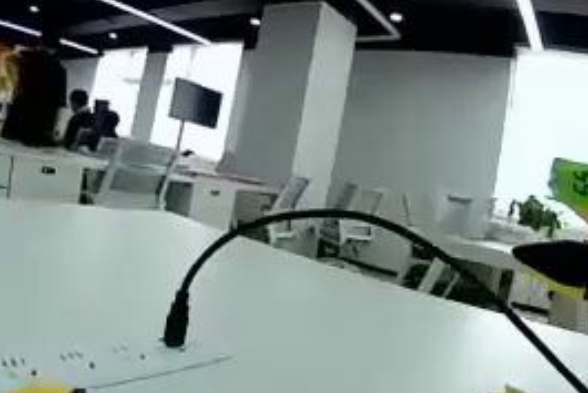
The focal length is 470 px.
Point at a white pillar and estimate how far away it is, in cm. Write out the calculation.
Pixel: (294, 103)
Edge pixels: (248, 92), (342, 107)
Span in pixels = sqrt((342 - 248)^2 + (107 - 92)^2) = 95 px
Actual span: about 93.3 cm
Depth = focal length * actual span / span in pixels = 470 * 93.3 / 95 = 461.6 cm
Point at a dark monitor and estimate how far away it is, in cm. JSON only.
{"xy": [196, 103], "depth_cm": 419.1}
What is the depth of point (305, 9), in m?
4.282
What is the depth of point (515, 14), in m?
4.013
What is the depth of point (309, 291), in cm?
59.1
